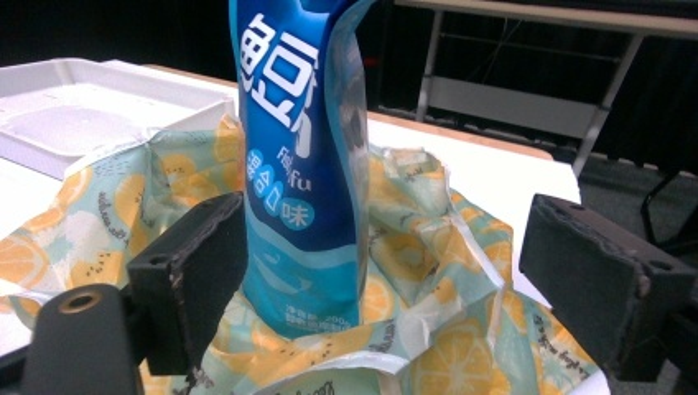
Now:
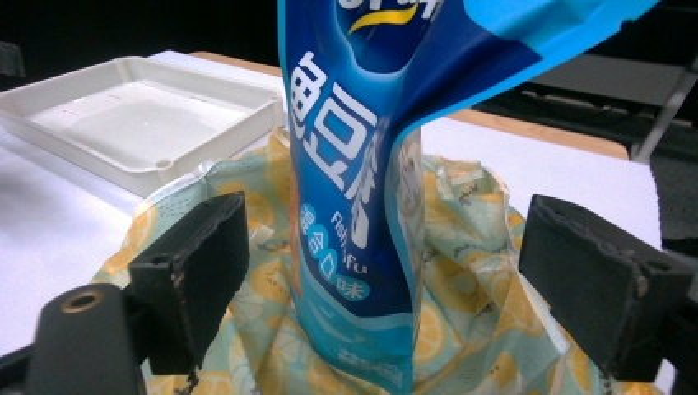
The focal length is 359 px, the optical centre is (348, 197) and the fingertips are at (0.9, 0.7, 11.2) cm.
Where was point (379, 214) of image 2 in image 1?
[320, 116]
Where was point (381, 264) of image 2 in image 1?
[325, 179]
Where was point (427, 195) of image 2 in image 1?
[374, 178]
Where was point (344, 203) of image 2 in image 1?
[290, 137]
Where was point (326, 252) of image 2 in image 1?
[272, 187]
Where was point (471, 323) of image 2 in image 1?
[418, 289]
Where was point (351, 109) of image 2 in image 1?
[298, 50]
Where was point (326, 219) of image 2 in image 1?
[273, 157]
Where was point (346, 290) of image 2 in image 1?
[291, 217]
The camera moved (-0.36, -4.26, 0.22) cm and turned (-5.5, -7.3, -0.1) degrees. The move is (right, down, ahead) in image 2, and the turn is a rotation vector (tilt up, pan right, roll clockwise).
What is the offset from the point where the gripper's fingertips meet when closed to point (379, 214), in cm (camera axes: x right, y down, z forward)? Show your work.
Match in image 1: (320, 116)
Lens distortion: small
Without the rotation = (320, 116) rotated by (5.5, 7.3, 0.1) degrees = (366, 79)
Parallax in y = 79 - 214 = -135 px
Pixels from centre = 79 - 197 = -118 px
Depth = (focal length * move down - pixels from centre * move ahead) / parallax = (359 * (-4.26) - (-118) * 0.22) / (-135) = (-1529.34 - (-25.96)) / (-135) = -1503.38 / (-135) = 11.1 cm
Right of the camera = (x - centre x) * depth / focal length = (379 - 348) * 11.1 / 359 = 1.0 cm
Down from the camera = (y - centre y) * depth / focal length = (214 - 197) * 11.1 / 359 = 0.5 cm
Offset = (right, down, depth) - fingertips = (1.0, 0.5, 11.1) - (0.9, 0.7, 11.2) = (0.1, -0.2, -0.1) cm
Is that point where the fingertips would close? yes
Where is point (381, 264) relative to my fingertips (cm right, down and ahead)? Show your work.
Match in image 1: (325, 179)
Lens distortion: small
Without the rotation = (325, 179) rotated by (5.5, 7.3, 0.1) degrees = (371, 144)
Parallax in y = 144 - 264 = -120 px
Pixels from centre = 144 - 197 = -53 px
Depth = (focal length * move down - pixels from centre * move ahead) / parallax = (359 * (-4.26) - (-53) * 0.22) / (-120) = (-1529.34 - (-11.66)) / (-120) = -1517.68 / (-120) = 12.6 cm
Right of the camera = (x - centre x) * depth / focal length = (381 - 348) * 12.6 / 359 = 1.2 cm
Down from the camera = (y - centre y) * depth / focal length = (264 - 197) * 12.6 / 359 = 2.4 cm
Offset = (right, down, depth) - fingertips = (1.2, 2.4, 12.6) - (0.9, 0.7, 11.2) = (0.3, 1.7, 1.4) cm
Is that point where the fingertips would close? no
